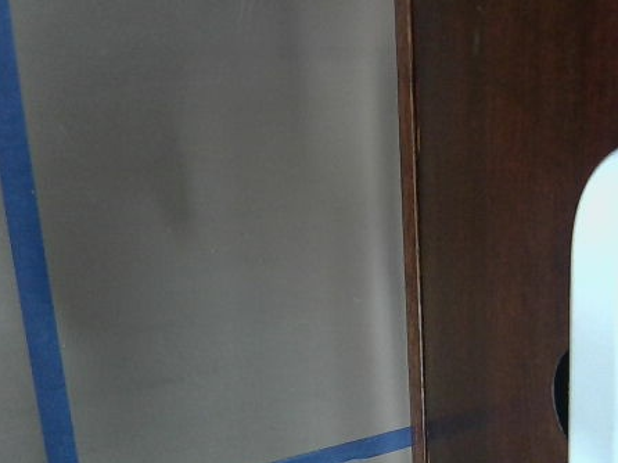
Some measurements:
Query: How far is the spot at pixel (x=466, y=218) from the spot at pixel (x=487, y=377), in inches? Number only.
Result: 2.3
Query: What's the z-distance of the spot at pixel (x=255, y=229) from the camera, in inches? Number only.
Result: 10.0
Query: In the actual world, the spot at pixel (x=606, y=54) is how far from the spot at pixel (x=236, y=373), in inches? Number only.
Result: 6.9
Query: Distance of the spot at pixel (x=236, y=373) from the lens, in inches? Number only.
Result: 10.2
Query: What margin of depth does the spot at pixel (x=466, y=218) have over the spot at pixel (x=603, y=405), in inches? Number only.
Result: 4.3
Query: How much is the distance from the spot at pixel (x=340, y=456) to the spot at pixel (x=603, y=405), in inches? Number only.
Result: 7.0
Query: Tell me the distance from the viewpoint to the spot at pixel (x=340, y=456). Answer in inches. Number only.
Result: 11.0
